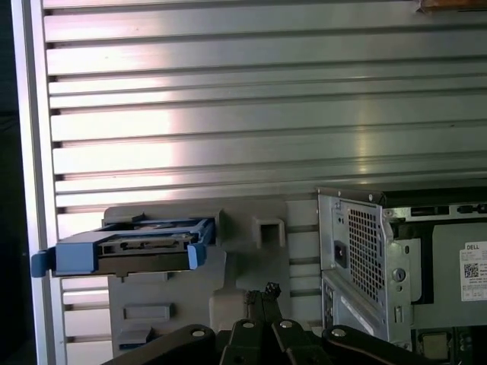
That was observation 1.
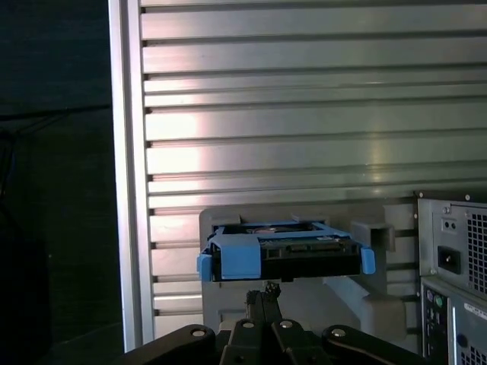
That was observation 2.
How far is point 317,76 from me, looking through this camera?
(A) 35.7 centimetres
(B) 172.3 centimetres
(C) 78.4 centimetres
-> A
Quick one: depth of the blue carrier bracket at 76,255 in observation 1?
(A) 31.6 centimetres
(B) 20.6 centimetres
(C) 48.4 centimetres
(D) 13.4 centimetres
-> B
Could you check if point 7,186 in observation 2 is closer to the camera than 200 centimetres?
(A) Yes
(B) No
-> A
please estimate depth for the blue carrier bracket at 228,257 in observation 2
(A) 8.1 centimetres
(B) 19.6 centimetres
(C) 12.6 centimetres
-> B
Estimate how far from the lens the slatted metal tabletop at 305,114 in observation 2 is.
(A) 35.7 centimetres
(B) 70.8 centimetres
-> A
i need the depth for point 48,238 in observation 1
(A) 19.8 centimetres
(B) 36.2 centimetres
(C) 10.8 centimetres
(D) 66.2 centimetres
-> B
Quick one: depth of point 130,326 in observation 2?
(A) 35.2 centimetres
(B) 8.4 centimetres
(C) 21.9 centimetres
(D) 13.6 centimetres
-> A
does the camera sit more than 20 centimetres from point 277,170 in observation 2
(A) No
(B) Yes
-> B
